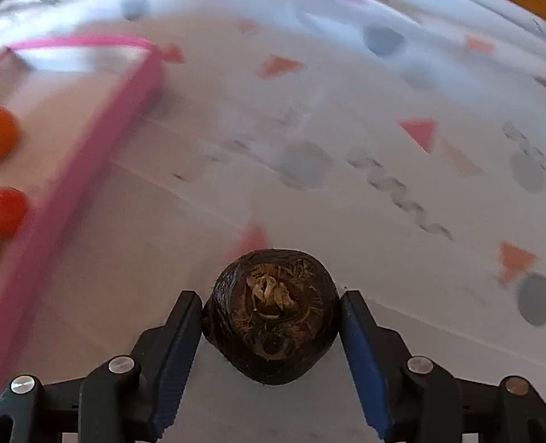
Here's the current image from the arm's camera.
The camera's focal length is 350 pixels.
[request] How far apart are the point at (503, 218) and the point at (207, 226) in real space, point to point?
Options: 9 centimeters | 16 centimeters
[reply] 16 centimeters
[request] How far apart are the pink tray seen at (104, 149) and the point at (330, 313) in real space, point to point?
Options: 7 centimeters | 61 centimeters | 15 centimeters | 30 centimeters
[reply] 15 centimeters
[request] How far apart are the patterned tabletop seen at (417, 208) and the point at (396, 381) in real space, point to point?
Options: 12 centimeters | 6 centimeters | 3 centimeters
[reply] 12 centimeters
[request] How far apart are the point at (347, 408) and the point at (133, 262) in real space, point to point?
Options: 12 centimeters | 6 centimeters | 25 centimeters | 3 centimeters
[reply] 12 centimeters
